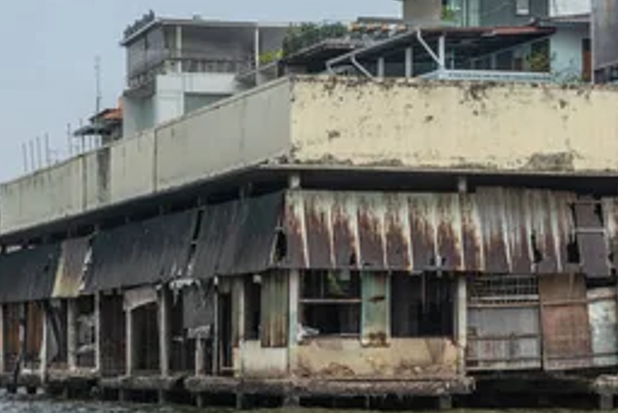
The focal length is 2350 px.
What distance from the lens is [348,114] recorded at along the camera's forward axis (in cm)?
4230

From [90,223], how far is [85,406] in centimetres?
758

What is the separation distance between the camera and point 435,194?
141ft

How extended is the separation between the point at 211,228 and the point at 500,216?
615 cm

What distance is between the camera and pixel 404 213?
140 ft

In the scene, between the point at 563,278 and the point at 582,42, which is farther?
the point at 582,42

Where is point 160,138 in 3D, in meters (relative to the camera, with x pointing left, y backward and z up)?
(3.12, -49.56, 1.42)

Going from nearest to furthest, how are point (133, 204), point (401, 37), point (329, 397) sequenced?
1. point (329, 397)
2. point (133, 204)
3. point (401, 37)

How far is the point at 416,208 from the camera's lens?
42.9 m

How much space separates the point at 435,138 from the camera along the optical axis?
140 ft

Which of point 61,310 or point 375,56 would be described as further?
point 375,56

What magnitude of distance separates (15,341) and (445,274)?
82.3 ft

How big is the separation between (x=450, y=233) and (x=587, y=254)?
2690 millimetres

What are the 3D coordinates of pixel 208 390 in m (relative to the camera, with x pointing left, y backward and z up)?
(1.91, -45.13, -3.50)

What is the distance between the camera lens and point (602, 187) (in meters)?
45.0

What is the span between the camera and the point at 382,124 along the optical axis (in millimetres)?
42495

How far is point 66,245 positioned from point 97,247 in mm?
3263

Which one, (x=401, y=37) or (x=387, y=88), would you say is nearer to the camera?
(x=387, y=88)

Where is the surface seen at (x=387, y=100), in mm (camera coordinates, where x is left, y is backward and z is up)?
(-1422, -42566, 1928)

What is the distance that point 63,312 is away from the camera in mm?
60292

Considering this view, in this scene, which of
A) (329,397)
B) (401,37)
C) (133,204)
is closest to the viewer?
(329,397)

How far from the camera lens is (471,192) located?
43.5 meters

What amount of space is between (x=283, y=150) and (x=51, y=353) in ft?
65.0
